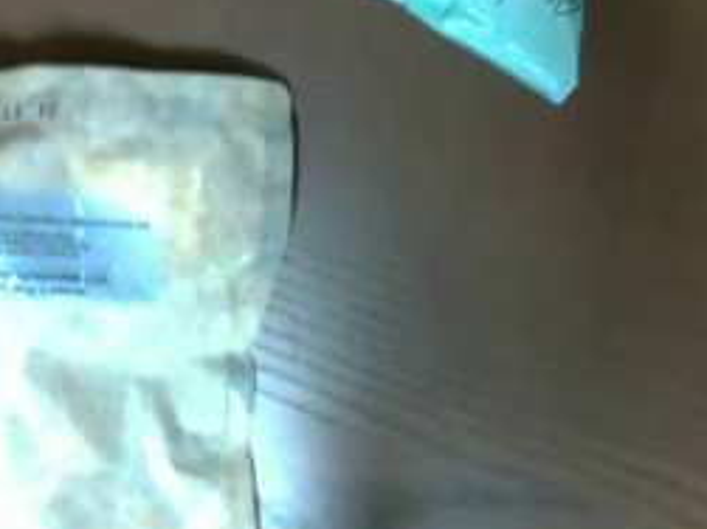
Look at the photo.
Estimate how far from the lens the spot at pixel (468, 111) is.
29.9 centimeters
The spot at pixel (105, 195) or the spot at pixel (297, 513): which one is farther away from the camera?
The spot at pixel (297, 513)
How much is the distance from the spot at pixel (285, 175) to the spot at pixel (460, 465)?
12.3 centimeters
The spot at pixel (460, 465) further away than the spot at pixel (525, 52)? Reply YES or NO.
YES
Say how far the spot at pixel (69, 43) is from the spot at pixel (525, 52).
14.4 centimeters
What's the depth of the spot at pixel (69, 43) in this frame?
28.9 centimeters
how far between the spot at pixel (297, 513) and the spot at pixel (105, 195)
13.8 centimeters
